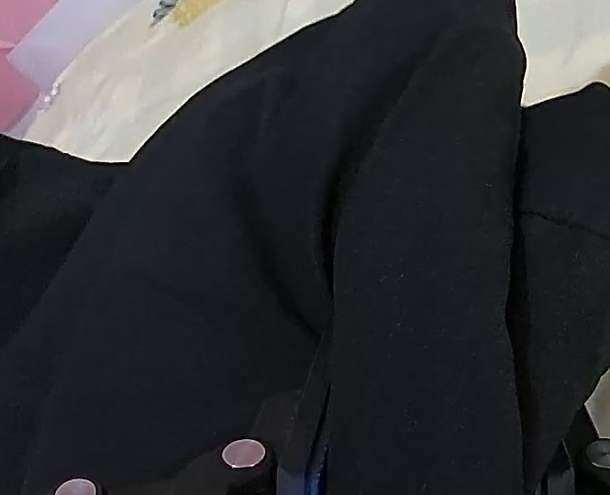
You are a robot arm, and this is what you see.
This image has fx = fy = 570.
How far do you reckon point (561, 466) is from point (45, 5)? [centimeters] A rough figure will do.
Somewhere around 117 cm.
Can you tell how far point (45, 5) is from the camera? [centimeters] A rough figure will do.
97 cm, roughly.
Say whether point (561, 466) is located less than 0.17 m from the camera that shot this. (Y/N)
Y
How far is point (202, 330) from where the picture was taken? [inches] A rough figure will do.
Maybe 6 in.
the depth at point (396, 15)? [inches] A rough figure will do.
6 in, roughly.
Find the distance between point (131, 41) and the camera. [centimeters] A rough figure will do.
Approximately 88 cm.
